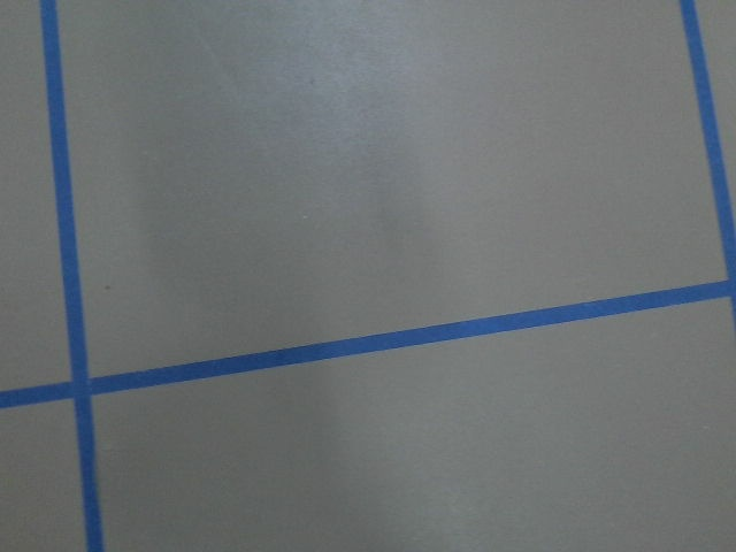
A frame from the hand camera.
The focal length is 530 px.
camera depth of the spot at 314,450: 317 mm.
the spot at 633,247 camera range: 332 mm.
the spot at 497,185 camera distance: 332 mm.
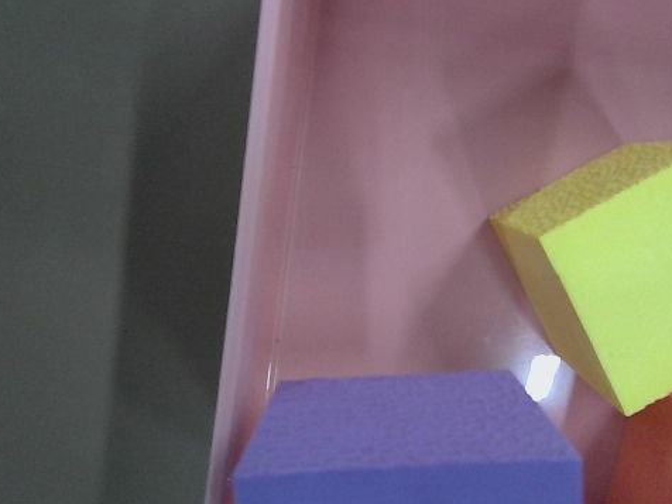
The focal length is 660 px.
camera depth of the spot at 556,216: 206 mm.
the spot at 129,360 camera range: 262 mm.
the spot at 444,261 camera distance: 259 mm.
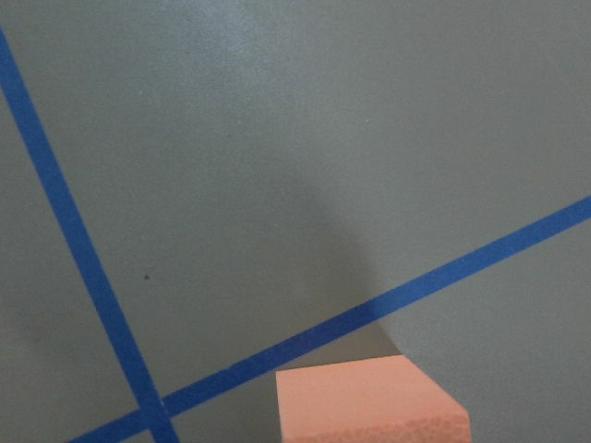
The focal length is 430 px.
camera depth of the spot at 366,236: 203 mm.
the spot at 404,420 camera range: 129 mm.
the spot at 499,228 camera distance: 208 mm.
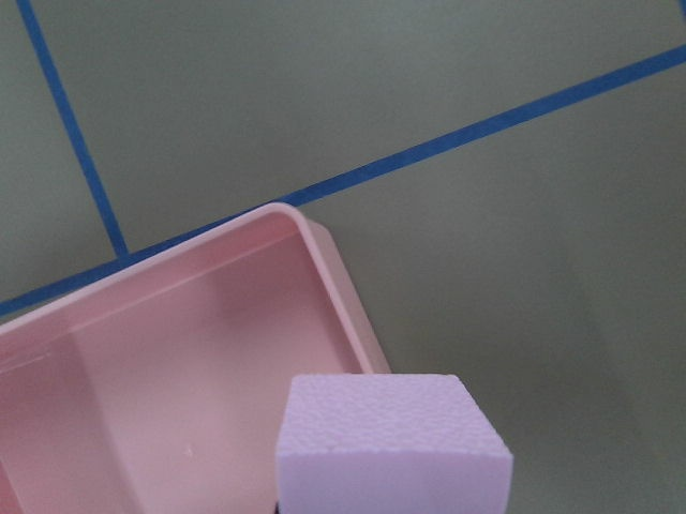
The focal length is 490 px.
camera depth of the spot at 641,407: 294 mm.
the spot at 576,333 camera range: 297 mm.
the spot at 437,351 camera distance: 309 mm.
